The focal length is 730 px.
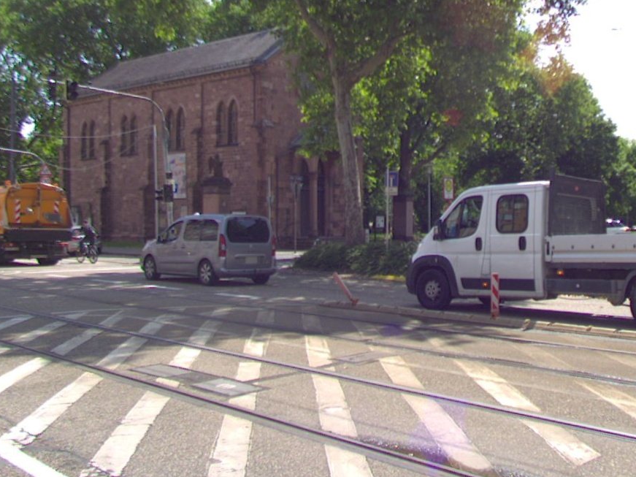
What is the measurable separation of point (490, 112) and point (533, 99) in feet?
86.8

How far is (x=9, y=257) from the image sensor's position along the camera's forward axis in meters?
27.9

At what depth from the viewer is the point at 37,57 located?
60.4 metres

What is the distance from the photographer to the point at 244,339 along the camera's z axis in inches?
412

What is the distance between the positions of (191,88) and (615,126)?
37267mm

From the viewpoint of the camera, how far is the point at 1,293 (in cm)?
1969

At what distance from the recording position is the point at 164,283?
1996 cm

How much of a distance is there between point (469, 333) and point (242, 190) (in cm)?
2959

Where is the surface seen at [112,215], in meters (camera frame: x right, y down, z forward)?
(-12.97, -1.51, 48.78)

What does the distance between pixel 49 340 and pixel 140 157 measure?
36724 millimetres

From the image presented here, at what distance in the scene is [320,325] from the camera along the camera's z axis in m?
11.7

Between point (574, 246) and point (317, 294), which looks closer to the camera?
point (574, 246)

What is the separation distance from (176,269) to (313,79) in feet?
37.2

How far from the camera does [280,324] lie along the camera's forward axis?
1192 centimetres

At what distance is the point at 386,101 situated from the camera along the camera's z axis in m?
29.6

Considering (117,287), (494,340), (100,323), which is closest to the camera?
(494,340)

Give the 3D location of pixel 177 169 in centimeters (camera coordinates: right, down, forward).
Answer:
(-804, -396, 4405)

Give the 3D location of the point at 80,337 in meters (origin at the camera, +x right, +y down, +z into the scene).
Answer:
(-3.50, 1.43, 11.58)

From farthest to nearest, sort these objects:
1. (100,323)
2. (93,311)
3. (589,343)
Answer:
(93,311), (100,323), (589,343)

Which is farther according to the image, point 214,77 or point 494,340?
point 214,77

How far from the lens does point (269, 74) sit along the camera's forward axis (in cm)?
3976

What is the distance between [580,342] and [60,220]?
78.6ft

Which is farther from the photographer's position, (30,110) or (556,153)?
(30,110)
